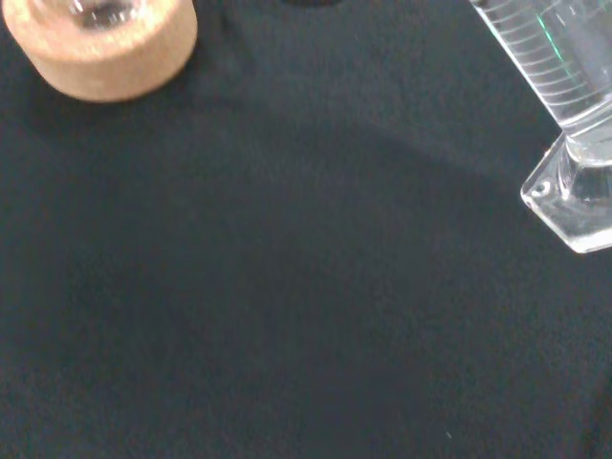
need distance the surface at (387, 305) to the surface at (519, 79) Straight line: 126 mm.
From this vantage point, how far off is the surface at (381, 101)? The surface at (381, 101) sits about 270 mm away.
I want to know how far the surface at (519, 79) is from the camera. I'd estimate 273 mm.
